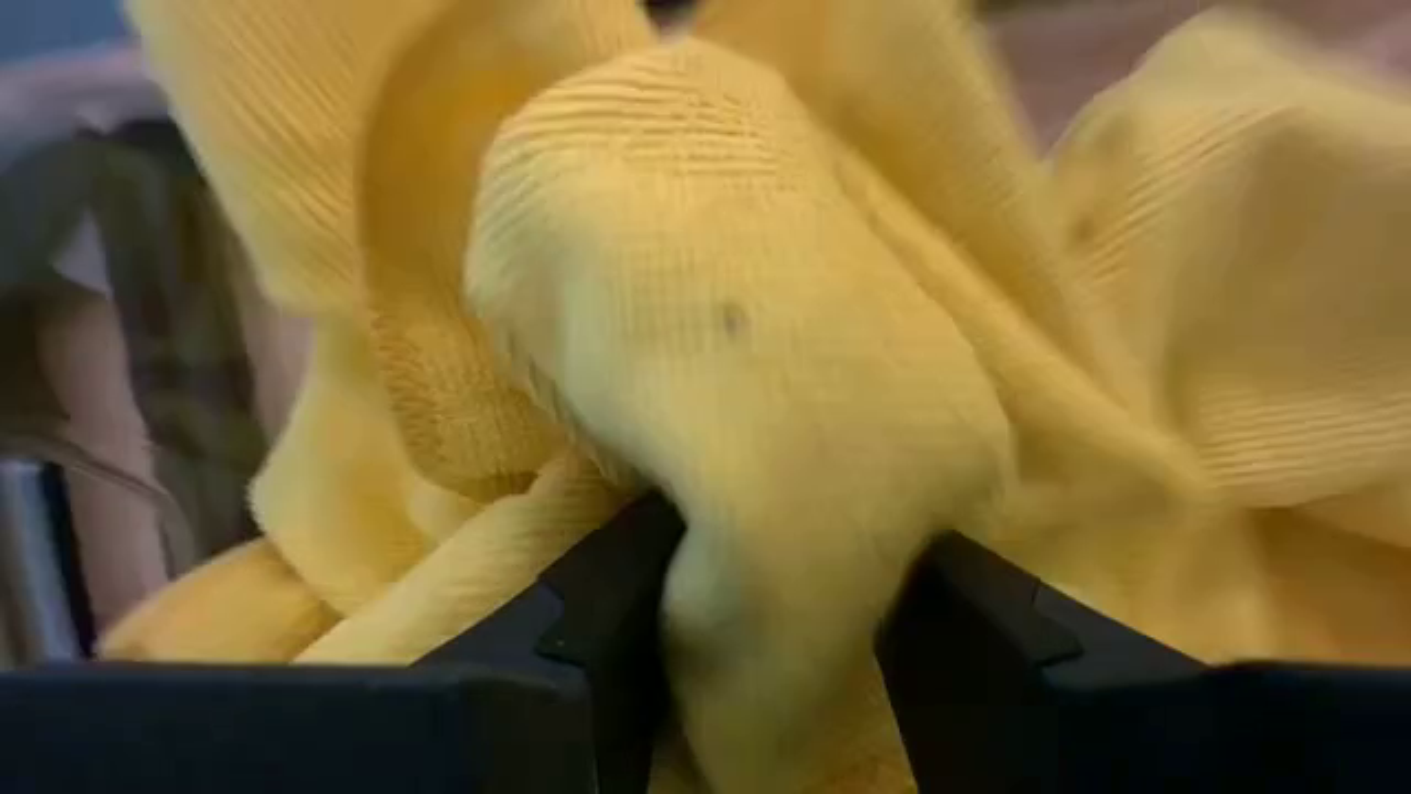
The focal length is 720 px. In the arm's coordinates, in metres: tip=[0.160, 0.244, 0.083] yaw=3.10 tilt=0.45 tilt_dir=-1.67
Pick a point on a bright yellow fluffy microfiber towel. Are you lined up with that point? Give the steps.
Bright yellow fluffy microfiber towel: pixel (845, 320)
Where the gripper would land: (776, 528)
Offset right in the picture ≈ 0.004 m
Offset up in the picture ≈ 0.025 m
Picture right, in the arm's axes = (cos(yaw), sin(yaw)) = (cos(3.10), sin(3.10)) = (-0.999, 0.042)
Picture up, in the arm's axes = (-sin(yaw), cos(yaw)) = (-0.042, -0.999)
Move = offset right * picture right + offset up * picture up = 0.004 * (-0.999, 0.042) + 0.025 * (-0.042, -0.999) = (-0.005, -0.025) m
Target = tip + move = (0.160, 0.244) + (-0.005, -0.025) = (0.155, 0.219) m
Distance to move = sqrt((-0.005)^2 + (-0.025)^2) = 0.025 m
Lined up (within 0.02 m)? 0.025 >= 0.02, so no
